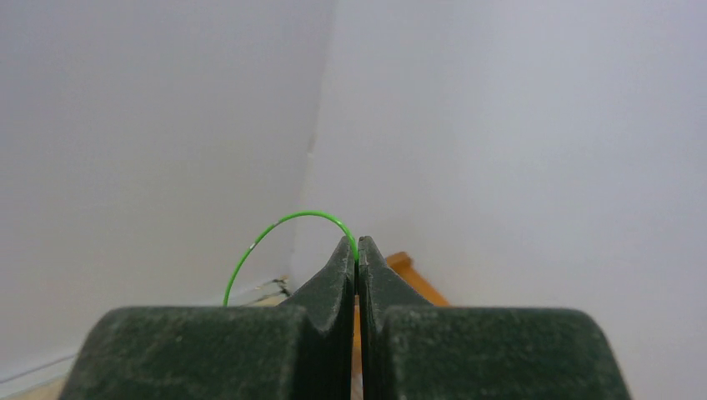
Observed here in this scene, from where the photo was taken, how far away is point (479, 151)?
0.33 metres

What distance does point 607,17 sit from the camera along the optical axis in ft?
0.78

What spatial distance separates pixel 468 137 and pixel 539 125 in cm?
6.8

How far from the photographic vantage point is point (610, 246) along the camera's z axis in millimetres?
261

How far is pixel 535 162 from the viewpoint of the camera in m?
0.29

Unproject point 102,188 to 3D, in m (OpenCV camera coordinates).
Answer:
(-0.292, -0.019, 0.406)

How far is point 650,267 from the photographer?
0.24m

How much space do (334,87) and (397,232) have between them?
215 millimetres

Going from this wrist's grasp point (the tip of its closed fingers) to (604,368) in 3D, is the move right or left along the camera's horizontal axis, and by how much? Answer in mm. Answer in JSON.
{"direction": "right", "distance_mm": 23}

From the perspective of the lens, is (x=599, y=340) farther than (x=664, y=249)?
No

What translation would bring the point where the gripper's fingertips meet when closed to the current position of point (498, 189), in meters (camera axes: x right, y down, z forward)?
(0.126, -0.030, 0.174)

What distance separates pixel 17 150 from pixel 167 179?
0.14m

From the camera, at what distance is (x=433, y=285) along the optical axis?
1.342 ft

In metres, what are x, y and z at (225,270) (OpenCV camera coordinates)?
(-0.226, 0.108, 0.605)

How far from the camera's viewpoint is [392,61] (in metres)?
0.40

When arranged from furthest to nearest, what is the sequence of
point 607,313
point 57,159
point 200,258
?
1. point 200,258
2. point 57,159
3. point 607,313

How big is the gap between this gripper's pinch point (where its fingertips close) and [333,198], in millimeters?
402

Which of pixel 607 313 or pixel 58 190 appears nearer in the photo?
pixel 607 313

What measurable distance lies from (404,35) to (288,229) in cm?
38.7

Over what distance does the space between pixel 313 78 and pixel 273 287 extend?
0.40 m

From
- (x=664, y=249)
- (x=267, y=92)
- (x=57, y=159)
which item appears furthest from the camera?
(x=267, y=92)

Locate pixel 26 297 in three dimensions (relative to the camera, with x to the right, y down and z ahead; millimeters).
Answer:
(-400, 110, 428)

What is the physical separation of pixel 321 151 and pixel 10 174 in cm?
35.0

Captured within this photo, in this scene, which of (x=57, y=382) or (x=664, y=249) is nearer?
(x=664, y=249)

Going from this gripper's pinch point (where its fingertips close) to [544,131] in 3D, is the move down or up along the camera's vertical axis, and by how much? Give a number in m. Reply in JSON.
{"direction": "up", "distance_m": 0.074}

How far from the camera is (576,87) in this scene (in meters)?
0.26

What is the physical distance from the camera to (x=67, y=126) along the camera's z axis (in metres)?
0.35
